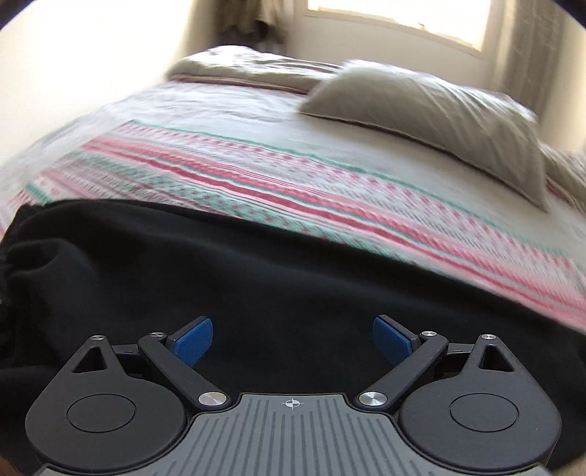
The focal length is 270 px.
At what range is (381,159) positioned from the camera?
451 mm

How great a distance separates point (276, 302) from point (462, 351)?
0.487 feet

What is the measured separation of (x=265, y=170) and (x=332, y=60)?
6.604 feet

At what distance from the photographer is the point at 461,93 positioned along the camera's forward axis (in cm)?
51.2

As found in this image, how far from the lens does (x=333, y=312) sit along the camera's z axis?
8.34 inches

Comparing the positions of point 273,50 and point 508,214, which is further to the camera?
point 273,50

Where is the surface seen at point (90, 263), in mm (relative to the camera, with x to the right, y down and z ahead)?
(-197, 8, 210)

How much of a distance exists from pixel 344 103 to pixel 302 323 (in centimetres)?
56.0

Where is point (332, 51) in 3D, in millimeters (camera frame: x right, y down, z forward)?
(287, -1603, 1736)

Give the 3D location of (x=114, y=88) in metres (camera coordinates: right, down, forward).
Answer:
(-1.089, -0.991, 1.154)

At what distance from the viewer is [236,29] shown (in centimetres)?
152.0

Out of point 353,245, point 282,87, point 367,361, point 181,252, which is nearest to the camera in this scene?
point 367,361

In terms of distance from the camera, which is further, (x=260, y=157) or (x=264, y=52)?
(x=264, y=52)

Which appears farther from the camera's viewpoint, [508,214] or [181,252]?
[508,214]

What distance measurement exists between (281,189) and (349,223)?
10.1 cm

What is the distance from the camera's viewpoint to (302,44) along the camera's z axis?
1.768 metres

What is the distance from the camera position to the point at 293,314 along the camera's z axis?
20.4 cm

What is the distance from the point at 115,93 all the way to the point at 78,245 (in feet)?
5.271

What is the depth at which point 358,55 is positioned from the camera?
1.681m

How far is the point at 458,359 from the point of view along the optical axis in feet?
0.258

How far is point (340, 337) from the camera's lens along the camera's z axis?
19.8 centimetres

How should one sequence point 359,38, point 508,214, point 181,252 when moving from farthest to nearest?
1. point 359,38
2. point 508,214
3. point 181,252

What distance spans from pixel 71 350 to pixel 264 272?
17.4 centimetres
